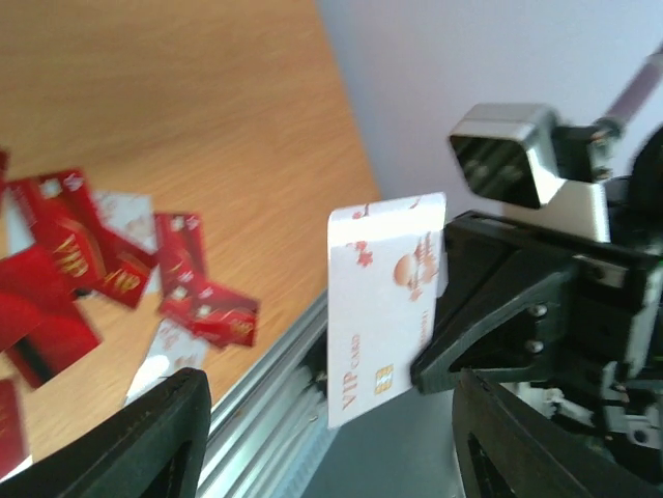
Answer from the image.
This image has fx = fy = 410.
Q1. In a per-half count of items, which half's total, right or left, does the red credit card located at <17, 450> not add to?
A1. Right.

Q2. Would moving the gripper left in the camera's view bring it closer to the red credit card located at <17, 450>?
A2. Yes.

